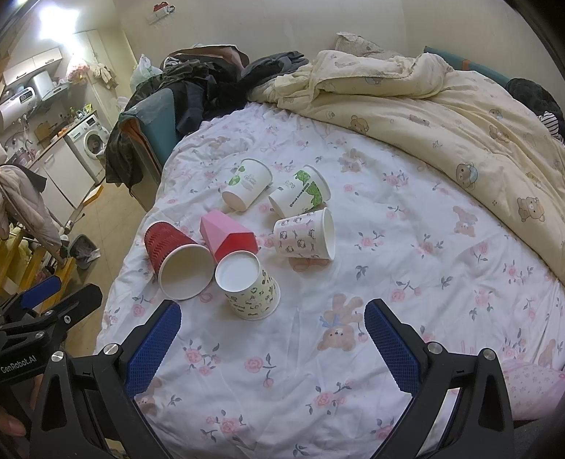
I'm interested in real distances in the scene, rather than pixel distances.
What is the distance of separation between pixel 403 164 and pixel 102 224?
198.6 cm

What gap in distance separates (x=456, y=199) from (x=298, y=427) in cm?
42.1

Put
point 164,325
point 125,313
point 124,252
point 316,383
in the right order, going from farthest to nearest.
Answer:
1. point 124,252
2. point 125,313
3. point 316,383
4. point 164,325

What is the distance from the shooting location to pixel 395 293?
0.25 meters

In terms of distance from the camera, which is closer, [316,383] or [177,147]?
[316,383]

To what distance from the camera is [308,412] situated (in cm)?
16.9

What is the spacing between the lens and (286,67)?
2.772 ft

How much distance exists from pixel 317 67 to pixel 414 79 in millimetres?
280

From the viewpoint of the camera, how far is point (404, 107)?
1.435 feet

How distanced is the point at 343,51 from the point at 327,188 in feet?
4.73

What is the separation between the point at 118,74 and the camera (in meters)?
1.89

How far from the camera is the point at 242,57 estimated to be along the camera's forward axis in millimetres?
995

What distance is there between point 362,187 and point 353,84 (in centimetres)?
30.6

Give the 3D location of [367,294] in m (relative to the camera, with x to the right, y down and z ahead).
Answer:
(0.108, 0.081, 0.261)

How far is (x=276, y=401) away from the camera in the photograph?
0.608ft

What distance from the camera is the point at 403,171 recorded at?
0.39 metres

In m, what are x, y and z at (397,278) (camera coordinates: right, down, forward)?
(0.153, 0.063, 0.266)

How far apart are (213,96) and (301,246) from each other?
90.7cm

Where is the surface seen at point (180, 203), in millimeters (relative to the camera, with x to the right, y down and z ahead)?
(-205, -54, 416)

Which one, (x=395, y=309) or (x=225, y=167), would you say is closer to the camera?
(x=395, y=309)

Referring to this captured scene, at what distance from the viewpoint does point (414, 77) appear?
0.43 meters

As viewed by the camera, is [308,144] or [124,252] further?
[124,252]

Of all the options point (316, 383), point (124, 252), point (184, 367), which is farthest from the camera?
point (124, 252)
